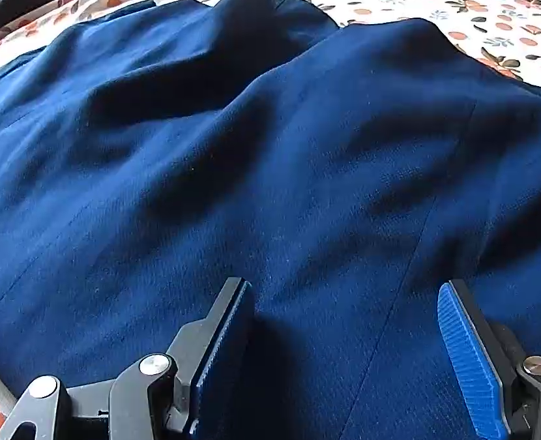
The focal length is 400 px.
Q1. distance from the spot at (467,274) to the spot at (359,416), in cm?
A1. I get 6.0cm.

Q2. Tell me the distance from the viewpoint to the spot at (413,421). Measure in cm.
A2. It's 10.1cm away.

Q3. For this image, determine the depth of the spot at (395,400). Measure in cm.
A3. 10.5cm, roughly.

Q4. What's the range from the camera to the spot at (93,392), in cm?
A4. I'd say 7.9cm.

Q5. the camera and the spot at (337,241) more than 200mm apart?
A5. No

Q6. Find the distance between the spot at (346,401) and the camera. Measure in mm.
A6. Roughly 108mm.

